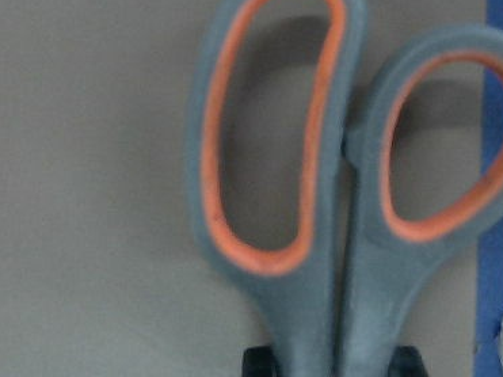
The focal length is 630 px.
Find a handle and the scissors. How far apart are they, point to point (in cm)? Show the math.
Handle: at (288, 281), depth ≈ 14.5 cm
Scissors: at (332, 366), depth ≈ 15.0 cm
Offset in the image plane ≈ 2.4 cm
Depth offset = 15.0 - 14.5 = 0.5 cm
Straight-line distance = sqrt(offset in the image plane^2 + depth offset^2) = sqrt(2.4^2 + 0.5^2) = 2.5 cm
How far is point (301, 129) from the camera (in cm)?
15.6
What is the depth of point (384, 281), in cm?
14.9
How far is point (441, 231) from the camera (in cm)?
15.4
